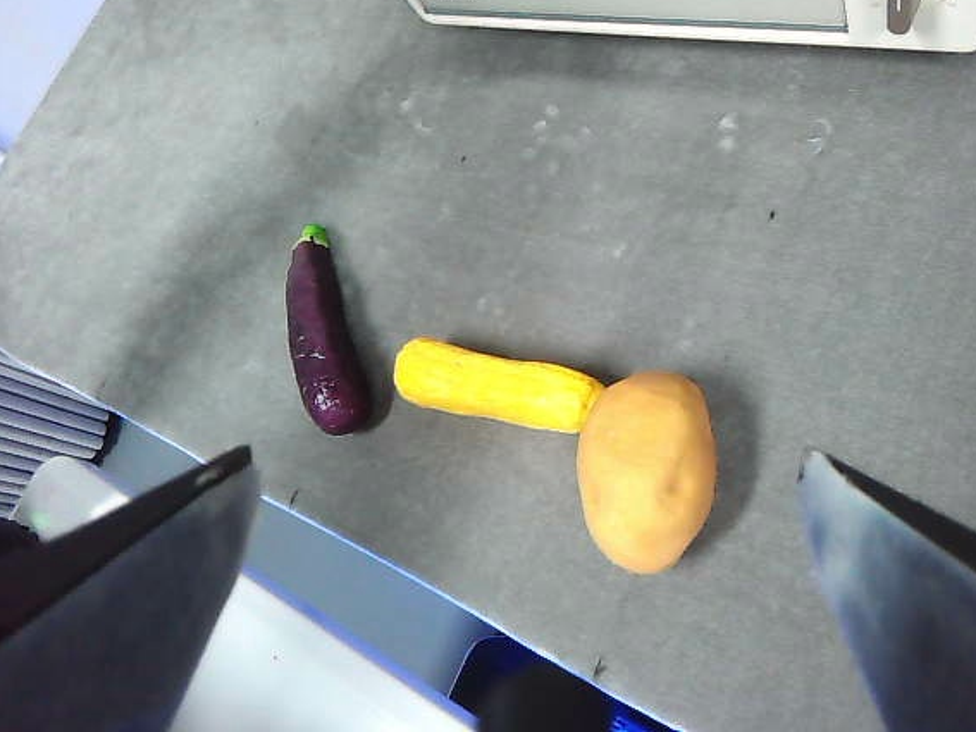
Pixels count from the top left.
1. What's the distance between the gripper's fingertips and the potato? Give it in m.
0.213 m
